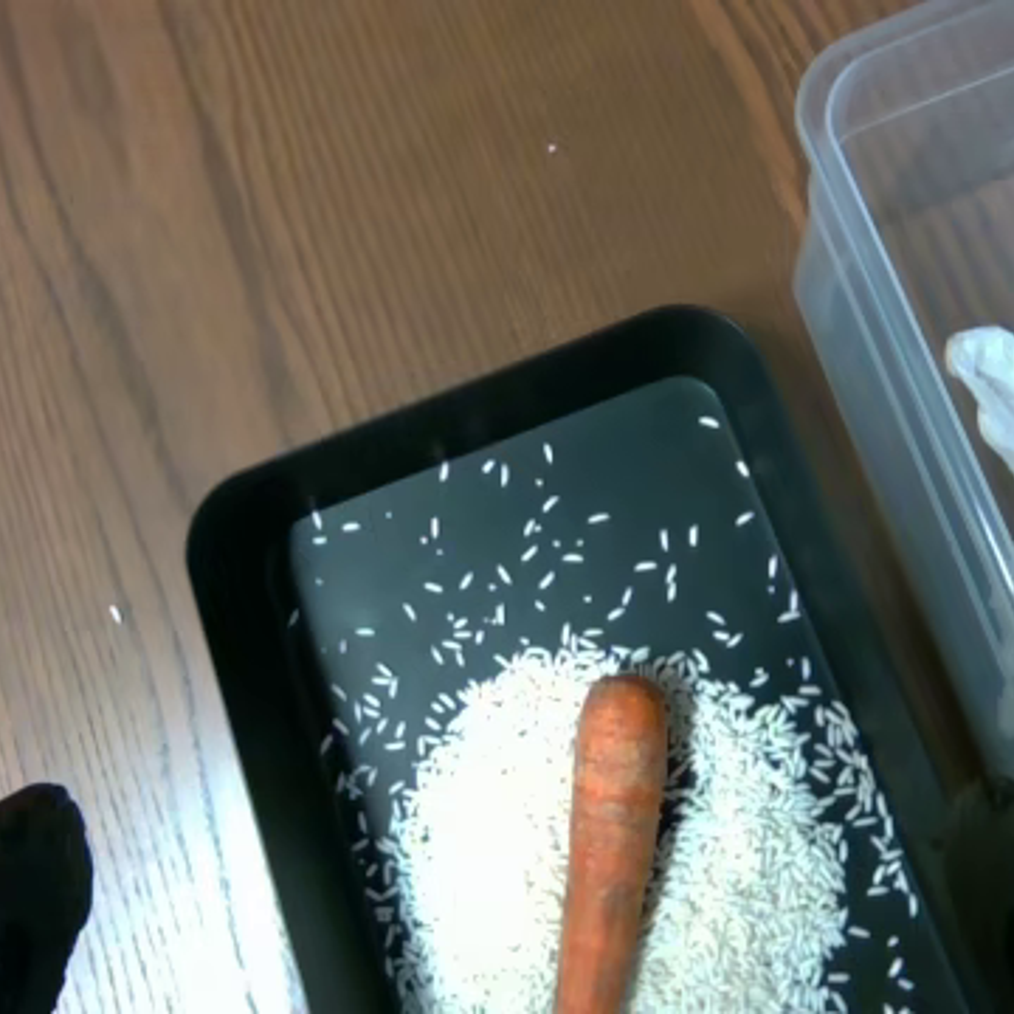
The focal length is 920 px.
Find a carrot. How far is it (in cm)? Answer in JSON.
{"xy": [623, 742], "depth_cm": 26.6}
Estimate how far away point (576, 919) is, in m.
0.27
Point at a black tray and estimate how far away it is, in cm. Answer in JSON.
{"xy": [305, 581], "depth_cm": 31.8}
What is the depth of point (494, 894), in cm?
29.3
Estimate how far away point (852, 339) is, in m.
0.25
